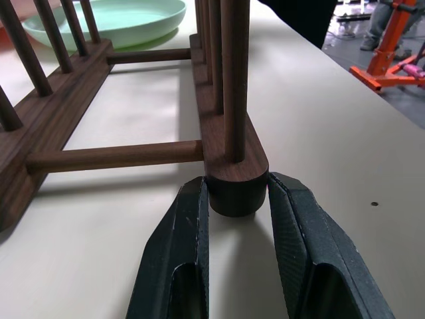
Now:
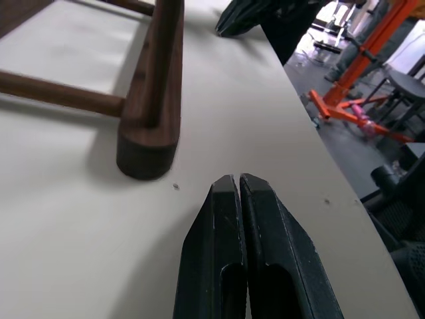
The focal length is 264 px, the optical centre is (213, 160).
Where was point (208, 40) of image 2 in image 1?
hidden
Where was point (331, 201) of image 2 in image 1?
out of view
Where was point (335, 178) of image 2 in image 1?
out of view
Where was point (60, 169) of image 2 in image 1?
hidden
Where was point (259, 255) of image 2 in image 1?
on the gripper
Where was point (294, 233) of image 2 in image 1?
on the gripper
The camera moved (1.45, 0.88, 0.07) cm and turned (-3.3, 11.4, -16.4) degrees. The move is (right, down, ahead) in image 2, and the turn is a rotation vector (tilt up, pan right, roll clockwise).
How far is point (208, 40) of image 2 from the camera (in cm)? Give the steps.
Match in image 1: hidden, so can't triangulate
Estimated depth ≈ 25.3 cm
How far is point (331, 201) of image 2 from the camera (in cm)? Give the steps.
Match in image 1: out of view, so can't triangulate
Estimated depth ≈ 13.4 cm
